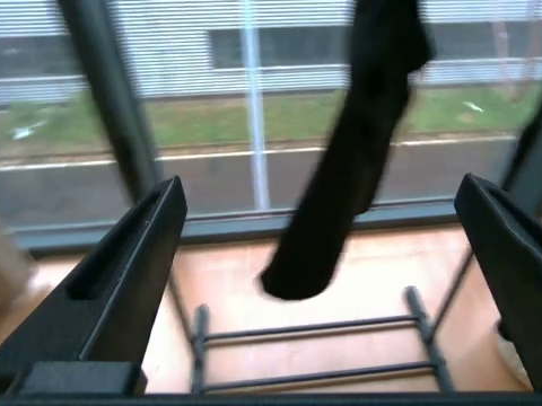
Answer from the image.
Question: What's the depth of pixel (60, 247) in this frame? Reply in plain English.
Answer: Its depth is about 149 centimeters.

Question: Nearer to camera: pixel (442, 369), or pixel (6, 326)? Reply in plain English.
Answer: Pixel (442, 369) sits closer.

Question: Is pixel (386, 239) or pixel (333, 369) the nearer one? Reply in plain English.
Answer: Pixel (333, 369) is in front.

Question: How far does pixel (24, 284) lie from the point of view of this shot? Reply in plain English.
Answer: It's 139 centimeters away.

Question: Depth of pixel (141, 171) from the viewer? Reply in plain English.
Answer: Roughly 121 centimeters.

